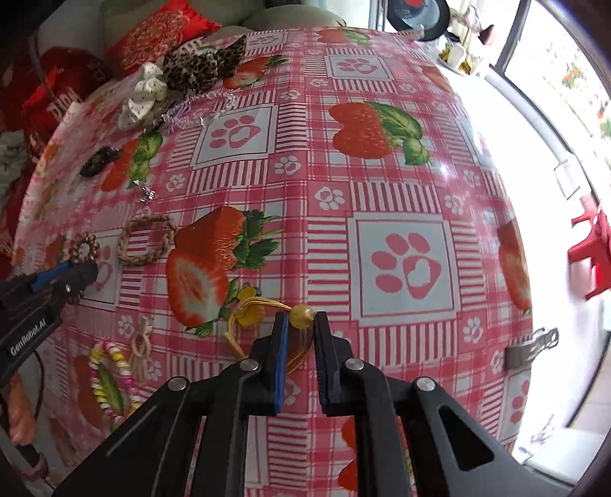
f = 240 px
d(the surface at [422, 146], the surface at [127, 247]): 26.3 cm
deeper object, the surface at [127, 247] vs the surface at [286, 296]: the surface at [127, 247]
closer: the surface at [160, 185] or the surface at [222, 443]: the surface at [222, 443]
distant one of the surface at [286, 308], the surface at [289, 184]: the surface at [289, 184]
the surface at [422, 146] distance from viewpoint: 16.2 cm
line length the surface at [289, 184] to the surface at [286, 296]: 7.7 cm
